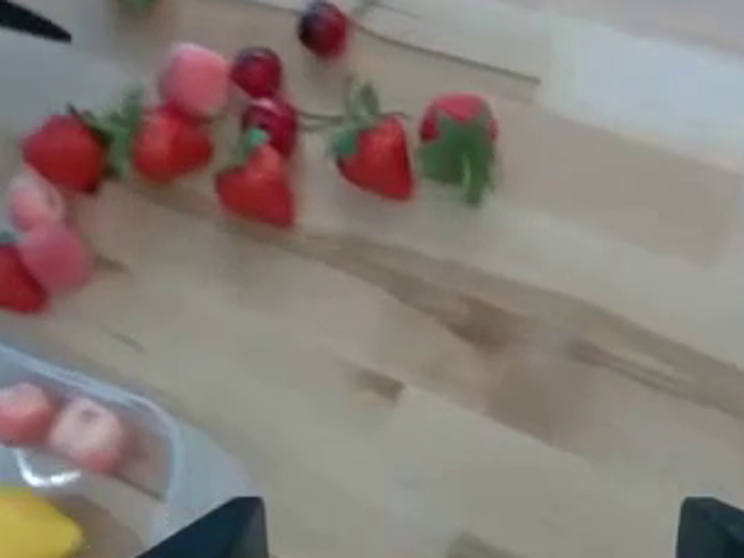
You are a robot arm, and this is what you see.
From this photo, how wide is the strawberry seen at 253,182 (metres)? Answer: Roughly 0.029 metres.
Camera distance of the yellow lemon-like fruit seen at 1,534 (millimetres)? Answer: Around 312 millimetres.
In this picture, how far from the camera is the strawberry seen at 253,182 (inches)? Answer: Close to 12.9 inches.
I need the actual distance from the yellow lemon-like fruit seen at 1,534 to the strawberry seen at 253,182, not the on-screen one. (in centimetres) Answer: Somewhere around 17.3 centimetres.
